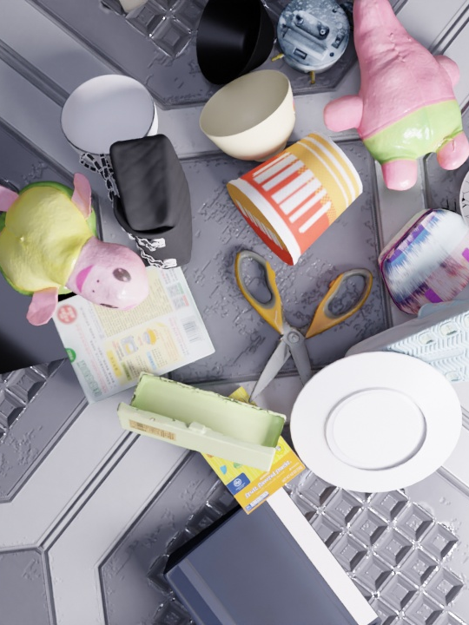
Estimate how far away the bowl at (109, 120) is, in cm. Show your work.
Edges: (61, 114), (157, 114)
Physical size ~ 11.7 cm
Size in pixels = 157 - 61 = 96 px
Focal length ~ 800 px
Depth = focal length * physical size / size in pixels = 800 * 11.7 / 96 = 97.5 cm
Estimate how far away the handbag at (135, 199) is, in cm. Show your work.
Edges: (115, 142), (189, 261)
Physical size ~ 16.2 cm
Size in pixels = sqrt((189 - 115)**2 + (261 - 142)**2) = 140 px
Depth = focal length * physical size / size in pixels = 800 * 16.2 / 140 = 92.6 cm
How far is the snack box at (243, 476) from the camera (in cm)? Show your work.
Edges: (228, 396), (293, 478)
Physical size ~ 12.9 cm
Size in pixels = sqrt((293 - 228)**2 + (478 - 396)**2) = 105 px
Depth = focal length * physical size / size in pixels = 800 * 12.9 / 105 = 98.3 cm
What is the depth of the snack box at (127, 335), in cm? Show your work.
Edges: (67, 356), (195, 303)
Physical size ~ 17.2 cm
Size in pixels = sqrt((195 - 67)**2 + (356 - 303)**2) = 139 px
Depth = focal length * physical size / size in pixels = 800 * 17.2 / 139 = 99.0 cm
